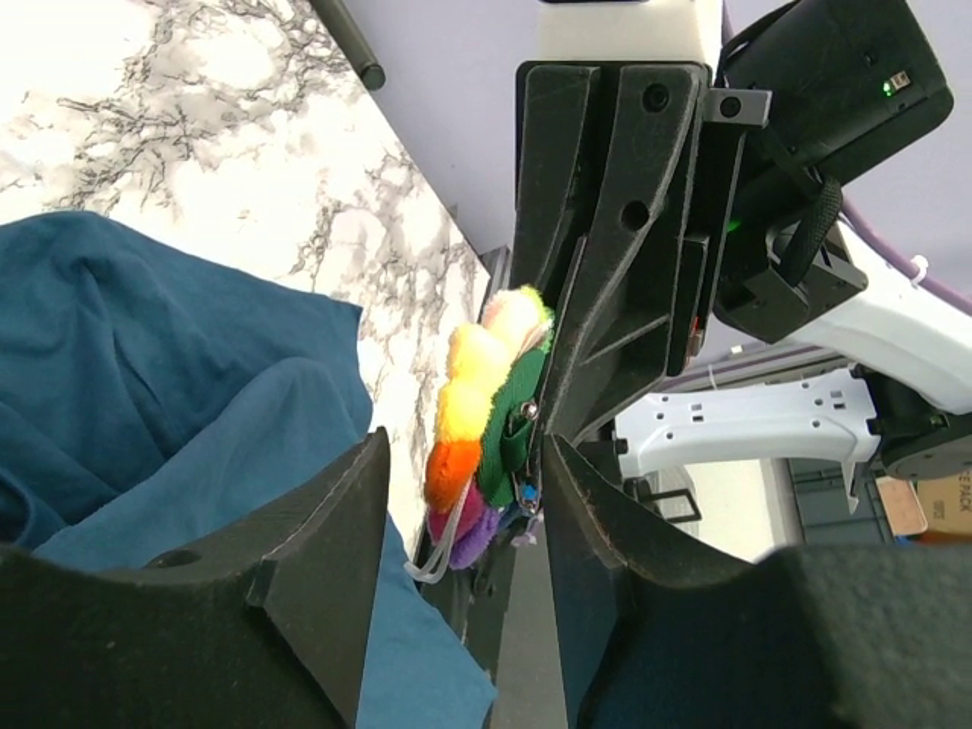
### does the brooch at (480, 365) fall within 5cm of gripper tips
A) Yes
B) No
A) Yes

